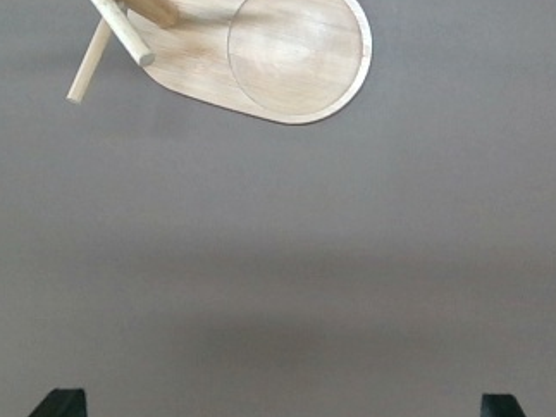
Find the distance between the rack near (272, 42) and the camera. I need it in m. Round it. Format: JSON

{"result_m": 0.58}

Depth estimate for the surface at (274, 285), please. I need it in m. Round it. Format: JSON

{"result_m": 0.62}

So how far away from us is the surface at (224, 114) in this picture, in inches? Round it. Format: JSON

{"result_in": 24}

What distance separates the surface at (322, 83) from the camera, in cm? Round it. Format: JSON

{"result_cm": 58}

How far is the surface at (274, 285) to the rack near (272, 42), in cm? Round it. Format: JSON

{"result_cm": 22}

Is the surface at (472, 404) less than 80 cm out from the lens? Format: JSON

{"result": true}

